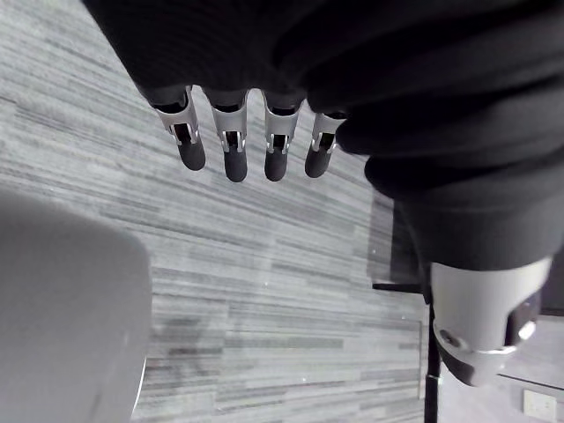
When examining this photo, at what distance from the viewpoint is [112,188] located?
0.51 meters

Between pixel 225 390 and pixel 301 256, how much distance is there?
0.38m

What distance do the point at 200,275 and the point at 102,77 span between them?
0.45 metres

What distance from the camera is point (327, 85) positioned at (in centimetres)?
6.8

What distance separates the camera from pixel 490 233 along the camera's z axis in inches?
3.26

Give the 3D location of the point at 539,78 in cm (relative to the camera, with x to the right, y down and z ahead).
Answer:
(6.6, -3.7, 6.8)

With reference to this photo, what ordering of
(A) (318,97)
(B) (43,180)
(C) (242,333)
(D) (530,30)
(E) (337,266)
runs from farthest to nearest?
(E) (337,266) > (C) (242,333) > (B) (43,180) > (A) (318,97) > (D) (530,30)

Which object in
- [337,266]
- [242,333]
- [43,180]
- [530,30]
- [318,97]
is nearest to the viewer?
[530,30]

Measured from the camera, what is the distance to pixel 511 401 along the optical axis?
93.8 cm

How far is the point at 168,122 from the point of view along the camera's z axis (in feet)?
0.44

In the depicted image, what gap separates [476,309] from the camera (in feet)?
0.36

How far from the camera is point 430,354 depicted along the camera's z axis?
113.7 cm

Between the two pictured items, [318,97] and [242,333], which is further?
[242,333]

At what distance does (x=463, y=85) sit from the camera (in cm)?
7.7

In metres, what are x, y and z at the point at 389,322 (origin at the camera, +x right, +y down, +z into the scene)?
(0.379, 0.385, 0.986)

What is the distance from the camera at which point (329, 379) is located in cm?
78.3

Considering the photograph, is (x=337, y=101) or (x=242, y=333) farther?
(x=242, y=333)

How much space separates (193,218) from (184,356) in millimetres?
291

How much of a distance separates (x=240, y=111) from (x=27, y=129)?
0.53m

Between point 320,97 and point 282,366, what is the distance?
0.75m

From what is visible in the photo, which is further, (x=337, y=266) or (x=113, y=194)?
(x=337, y=266)

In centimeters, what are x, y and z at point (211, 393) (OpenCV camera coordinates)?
(-16.6, 37.9, 57.8)

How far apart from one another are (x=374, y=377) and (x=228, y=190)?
0.79m
